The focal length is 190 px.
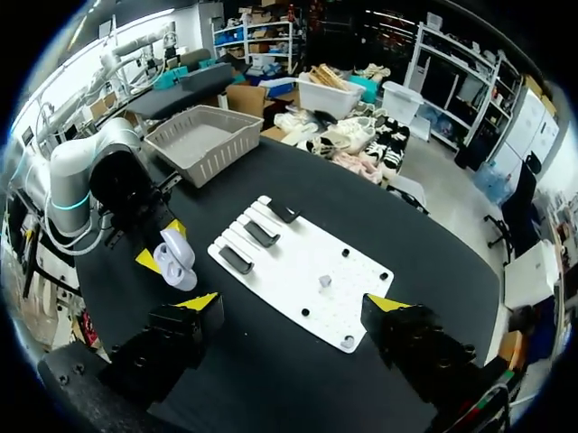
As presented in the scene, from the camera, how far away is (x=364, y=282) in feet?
0.950

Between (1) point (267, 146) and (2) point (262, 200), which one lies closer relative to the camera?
(2) point (262, 200)

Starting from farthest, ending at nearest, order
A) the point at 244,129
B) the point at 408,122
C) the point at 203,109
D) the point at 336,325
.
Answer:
1. the point at 408,122
2. the point at 203,109
3. the point at 244,129
4. the point at 336,325

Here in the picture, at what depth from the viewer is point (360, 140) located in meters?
0.849

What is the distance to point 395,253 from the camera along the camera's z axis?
327mm

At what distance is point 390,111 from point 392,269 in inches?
49.56

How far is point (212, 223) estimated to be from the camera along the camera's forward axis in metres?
0.355

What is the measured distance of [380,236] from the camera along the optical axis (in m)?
0.345

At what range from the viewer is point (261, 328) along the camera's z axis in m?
0.257

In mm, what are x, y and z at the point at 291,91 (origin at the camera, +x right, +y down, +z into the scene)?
(-20, -1608, 1853)

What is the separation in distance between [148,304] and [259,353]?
0.739ft

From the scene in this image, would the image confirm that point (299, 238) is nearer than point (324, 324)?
No

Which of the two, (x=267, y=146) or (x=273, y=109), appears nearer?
(x=267, y=146)

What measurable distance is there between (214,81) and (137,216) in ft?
4.373

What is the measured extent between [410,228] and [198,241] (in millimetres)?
437

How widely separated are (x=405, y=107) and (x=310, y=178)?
1.146 m

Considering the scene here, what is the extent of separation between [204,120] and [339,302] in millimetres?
712

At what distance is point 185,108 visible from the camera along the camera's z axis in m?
0.947

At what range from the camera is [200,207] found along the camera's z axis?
376 millimetres

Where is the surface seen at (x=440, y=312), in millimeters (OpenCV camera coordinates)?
(284, 167, 258)

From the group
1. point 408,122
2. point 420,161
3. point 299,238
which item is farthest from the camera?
point 420,161

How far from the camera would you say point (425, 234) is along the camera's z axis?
35.1 cm

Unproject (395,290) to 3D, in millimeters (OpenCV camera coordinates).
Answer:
(180, 114, 288)
